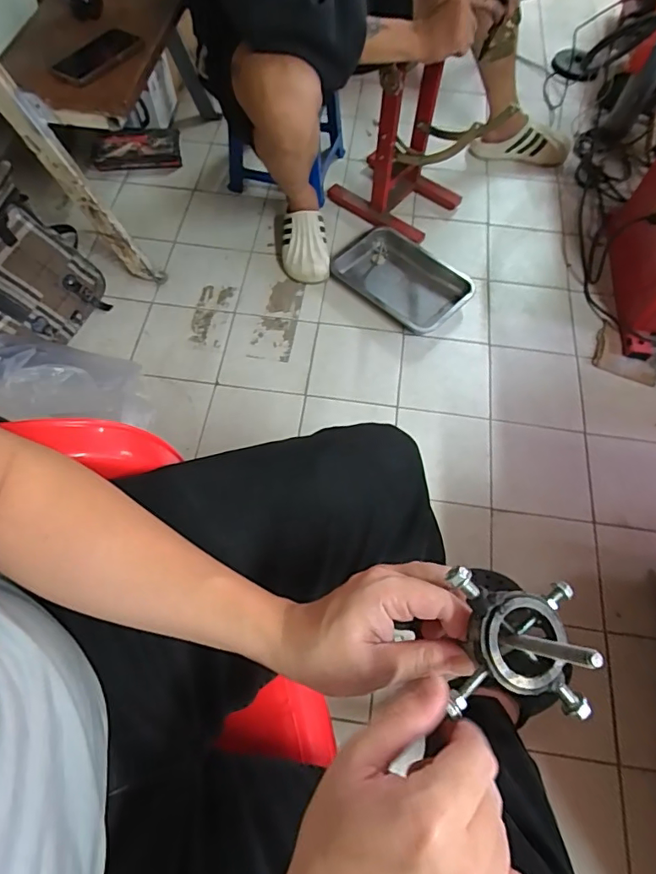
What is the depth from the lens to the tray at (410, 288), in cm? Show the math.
Opposite edges: (350, 242), (453, 315)
Real size parallel to the image plane: about 30.3 cm
Apparent size = sqrt((453 - 350)^2 + (315 - 242)^2) = 126 px
Focal length: about 490 px
Depth = focal length * real size / apparent size = 490 * 30.3 / 126 = 117.8 cm
